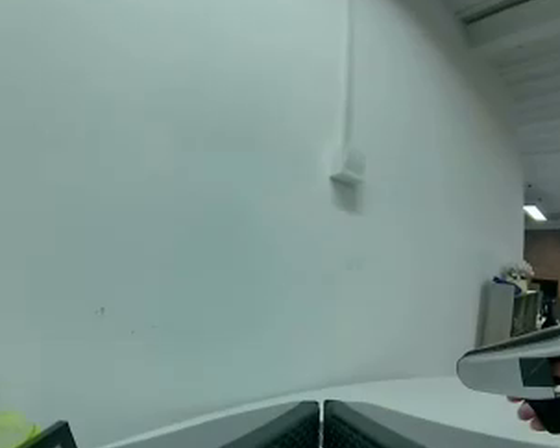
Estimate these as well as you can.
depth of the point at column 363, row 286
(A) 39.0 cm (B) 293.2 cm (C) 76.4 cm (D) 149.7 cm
C
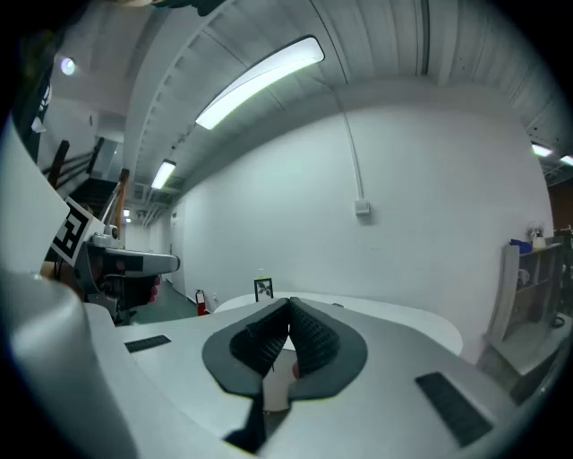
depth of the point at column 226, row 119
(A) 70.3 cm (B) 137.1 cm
B
